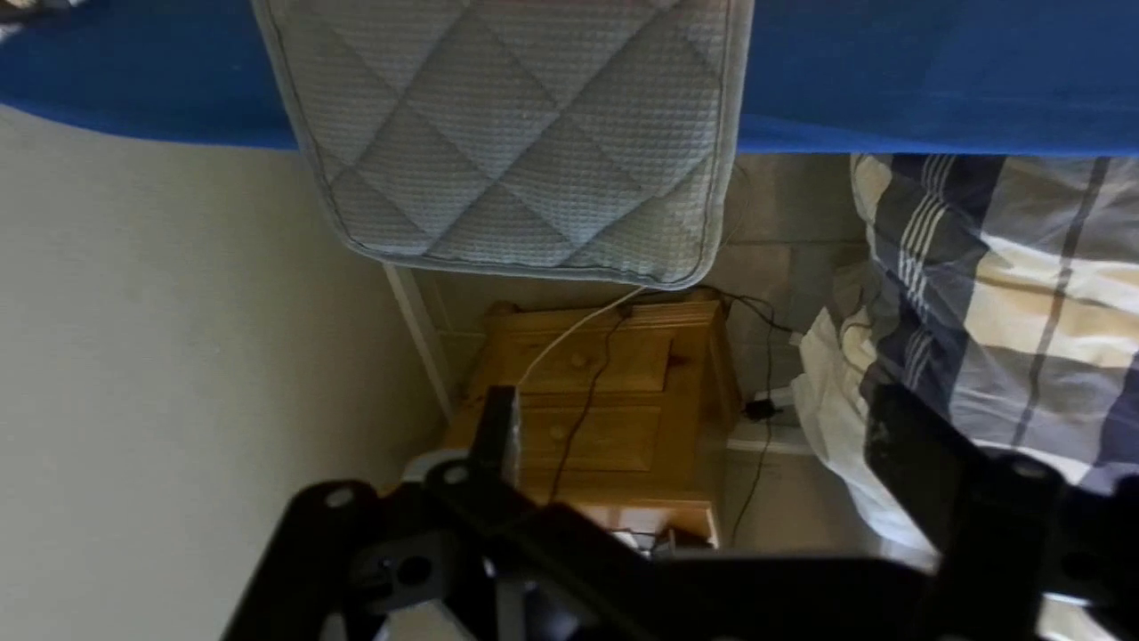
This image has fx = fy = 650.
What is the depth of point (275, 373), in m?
1.270
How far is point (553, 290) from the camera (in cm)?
168.2
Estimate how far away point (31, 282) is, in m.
0.830
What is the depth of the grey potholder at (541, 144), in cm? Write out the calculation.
Actual span ≈ 20.0 cm
Edges: (301, 144), (734, 144)
Apparent span = 734 - 301 = 433 px
Distance = focal length · actual span / apparent span = 650 · 20.0 / 433 = 30.0 cm
